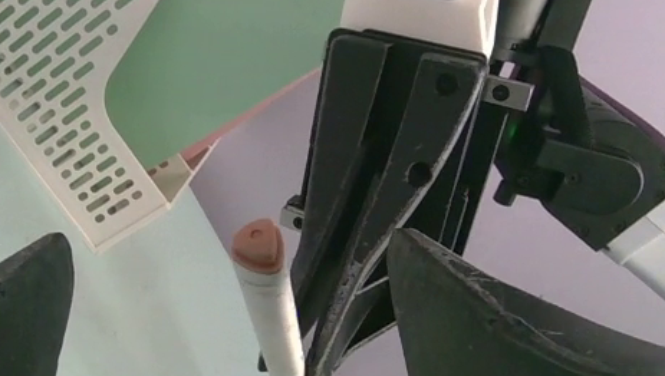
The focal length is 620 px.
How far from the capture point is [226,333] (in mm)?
682

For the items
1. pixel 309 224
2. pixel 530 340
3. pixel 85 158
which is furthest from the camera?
pixel 85 158

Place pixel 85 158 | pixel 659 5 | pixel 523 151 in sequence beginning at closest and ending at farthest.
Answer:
pixel 523 151
pixel 85 158
pixel 659 5

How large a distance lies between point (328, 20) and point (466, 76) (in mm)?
245

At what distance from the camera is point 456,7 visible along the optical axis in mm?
234

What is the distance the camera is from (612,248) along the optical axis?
0.343 meters

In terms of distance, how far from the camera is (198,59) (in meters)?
0.467

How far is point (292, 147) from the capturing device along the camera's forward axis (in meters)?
0.806

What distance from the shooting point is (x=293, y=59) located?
0.461 metres

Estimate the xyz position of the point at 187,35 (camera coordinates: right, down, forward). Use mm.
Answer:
(-112, -117, 459)

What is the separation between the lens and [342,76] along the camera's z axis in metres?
0.231

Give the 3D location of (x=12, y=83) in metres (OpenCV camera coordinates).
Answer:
(-0.265, -0.086, 0.475)

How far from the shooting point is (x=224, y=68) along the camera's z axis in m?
0.469

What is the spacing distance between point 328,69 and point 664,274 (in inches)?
8.99

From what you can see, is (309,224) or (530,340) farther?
(309,224)

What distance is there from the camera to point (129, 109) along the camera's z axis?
485mm

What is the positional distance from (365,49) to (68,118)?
345 millimetres

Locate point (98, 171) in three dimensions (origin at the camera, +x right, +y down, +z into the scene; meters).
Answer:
(-0.199, -0.014, 0.501)

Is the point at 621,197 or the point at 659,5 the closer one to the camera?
the point at 621,197

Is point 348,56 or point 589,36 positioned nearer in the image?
point 348,56

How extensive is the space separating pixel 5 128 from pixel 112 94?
103mm

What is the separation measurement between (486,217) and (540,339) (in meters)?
0.703

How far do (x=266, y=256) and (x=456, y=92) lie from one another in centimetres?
11.0
